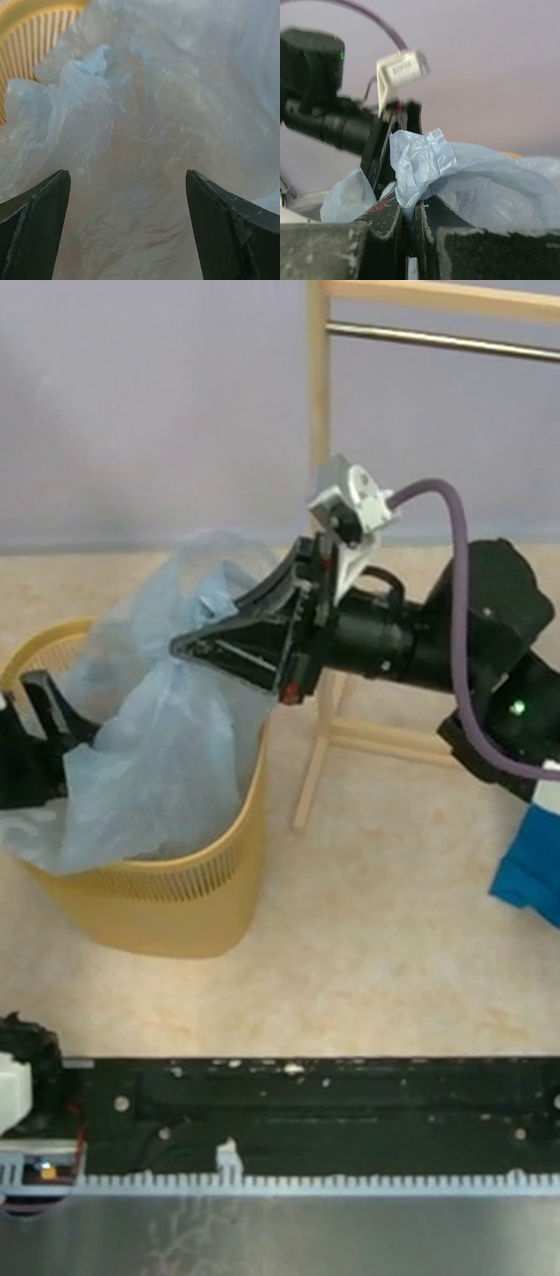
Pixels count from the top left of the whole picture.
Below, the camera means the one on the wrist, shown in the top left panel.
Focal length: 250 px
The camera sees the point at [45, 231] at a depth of 10.1 cm.
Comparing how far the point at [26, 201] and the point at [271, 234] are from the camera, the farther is the point at [26, 201].
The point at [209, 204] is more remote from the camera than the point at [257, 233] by 3.7 cm.
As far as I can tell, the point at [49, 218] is 10.7 cm from the camera.
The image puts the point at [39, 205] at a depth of 9.4 cm.
